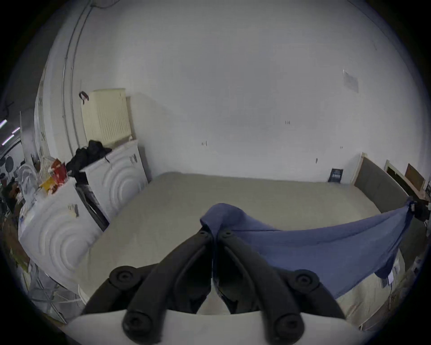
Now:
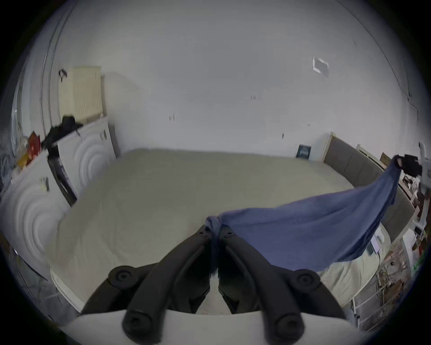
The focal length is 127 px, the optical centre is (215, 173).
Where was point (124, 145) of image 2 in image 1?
[156, 168]
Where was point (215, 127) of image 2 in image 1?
[249, 154]
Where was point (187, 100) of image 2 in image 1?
[220, 126]
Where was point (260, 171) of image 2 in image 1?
[294, 204]
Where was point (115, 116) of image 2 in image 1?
[144, 139]
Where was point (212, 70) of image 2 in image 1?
[244, 93]
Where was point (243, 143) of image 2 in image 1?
[276, 169]
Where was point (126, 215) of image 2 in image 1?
[163, 250]
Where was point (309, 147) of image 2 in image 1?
[341, 170]
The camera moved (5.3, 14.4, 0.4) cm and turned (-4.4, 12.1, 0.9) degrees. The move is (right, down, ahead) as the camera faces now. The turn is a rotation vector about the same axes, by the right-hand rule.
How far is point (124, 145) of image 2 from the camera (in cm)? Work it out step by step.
In image 1: (156, 168)
Lens distortion: too large to triangulate
Depth by eye ≈ 104.1 cm
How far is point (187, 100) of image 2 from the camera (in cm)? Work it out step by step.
In image 1: (220, 126)
Lens distortion: too large to triangulate
Depth by eye ≈ 87.7 cm
